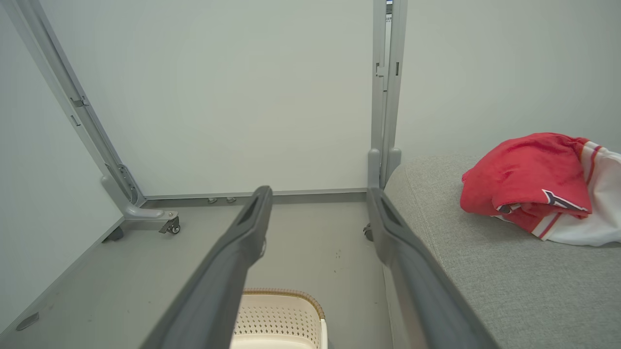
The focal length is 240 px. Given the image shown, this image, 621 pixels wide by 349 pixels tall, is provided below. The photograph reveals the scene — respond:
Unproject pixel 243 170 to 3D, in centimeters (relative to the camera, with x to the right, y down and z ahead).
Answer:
(-24.8, -0.9, 89.9)

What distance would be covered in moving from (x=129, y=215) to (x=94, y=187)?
0.157 meters

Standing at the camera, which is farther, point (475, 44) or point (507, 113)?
point (507, 113)

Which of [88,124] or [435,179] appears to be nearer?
[435,179]

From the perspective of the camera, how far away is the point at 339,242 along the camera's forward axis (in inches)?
30.59

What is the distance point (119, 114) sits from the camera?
0.820m

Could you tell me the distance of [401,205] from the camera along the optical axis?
44.6 cm

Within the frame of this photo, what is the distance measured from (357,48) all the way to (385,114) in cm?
21.4

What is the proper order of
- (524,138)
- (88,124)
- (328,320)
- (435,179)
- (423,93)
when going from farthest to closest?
(88,124)
(423,93)
(328,320)
(435,179)
(524,138)

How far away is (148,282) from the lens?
0.733m

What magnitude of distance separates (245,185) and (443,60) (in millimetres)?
774

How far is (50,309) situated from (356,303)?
0.916 meters

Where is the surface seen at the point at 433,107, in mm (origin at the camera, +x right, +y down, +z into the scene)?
(376, -199, 719)

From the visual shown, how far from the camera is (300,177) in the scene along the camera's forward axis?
0.893 m

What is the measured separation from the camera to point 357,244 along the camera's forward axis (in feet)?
2.497

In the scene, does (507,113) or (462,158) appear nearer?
(462,158)

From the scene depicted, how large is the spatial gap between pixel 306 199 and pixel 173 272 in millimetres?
525

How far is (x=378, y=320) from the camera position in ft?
1.840

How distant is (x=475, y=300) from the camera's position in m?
0.254

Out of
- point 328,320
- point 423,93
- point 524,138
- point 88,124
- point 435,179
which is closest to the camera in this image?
point 524,138

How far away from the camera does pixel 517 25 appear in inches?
23.20

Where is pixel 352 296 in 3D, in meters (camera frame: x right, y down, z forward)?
(0.112, 0.321, 0.618)

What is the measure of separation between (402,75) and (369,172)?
0.327 m
